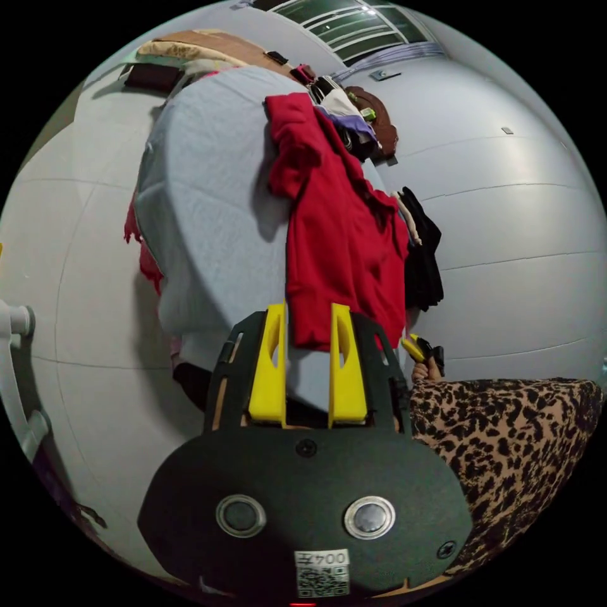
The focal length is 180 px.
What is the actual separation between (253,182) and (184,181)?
0.11 m

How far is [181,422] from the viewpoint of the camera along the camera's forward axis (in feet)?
2.46

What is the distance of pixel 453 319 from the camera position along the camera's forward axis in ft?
3.27

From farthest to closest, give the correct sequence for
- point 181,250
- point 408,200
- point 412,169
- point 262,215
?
1. point 412,169
2. point 408,200
3. point 262,215
4. point 181,250

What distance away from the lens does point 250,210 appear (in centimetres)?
21.3

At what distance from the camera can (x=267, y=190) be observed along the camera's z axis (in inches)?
9.40

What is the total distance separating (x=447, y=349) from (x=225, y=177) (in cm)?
146.1

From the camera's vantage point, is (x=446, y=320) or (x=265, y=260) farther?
(x=446, y=320)

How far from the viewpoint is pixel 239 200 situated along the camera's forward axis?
0.658ft

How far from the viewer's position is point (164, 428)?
665mm

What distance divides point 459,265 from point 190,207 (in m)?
1.46

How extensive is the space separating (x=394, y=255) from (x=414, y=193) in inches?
40.02

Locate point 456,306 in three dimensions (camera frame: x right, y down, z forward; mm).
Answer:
(1039, -30, 986)

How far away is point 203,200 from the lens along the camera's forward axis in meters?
0.16

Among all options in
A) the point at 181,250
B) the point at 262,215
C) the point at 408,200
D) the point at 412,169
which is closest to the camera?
the point at 181,250

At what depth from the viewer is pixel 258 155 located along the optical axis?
0.22m

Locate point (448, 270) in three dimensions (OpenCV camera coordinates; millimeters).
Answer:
(1008, -287, 1015)

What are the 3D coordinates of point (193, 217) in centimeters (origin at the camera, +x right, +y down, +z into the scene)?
(-12.4, -10.2, 15.4)

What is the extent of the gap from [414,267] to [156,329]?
1399 millimetres

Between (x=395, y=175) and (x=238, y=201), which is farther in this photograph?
(x=395, y=175)

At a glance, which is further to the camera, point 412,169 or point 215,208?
point 412,169

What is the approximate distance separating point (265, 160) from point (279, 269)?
0.658 feet

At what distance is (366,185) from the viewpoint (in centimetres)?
52.0
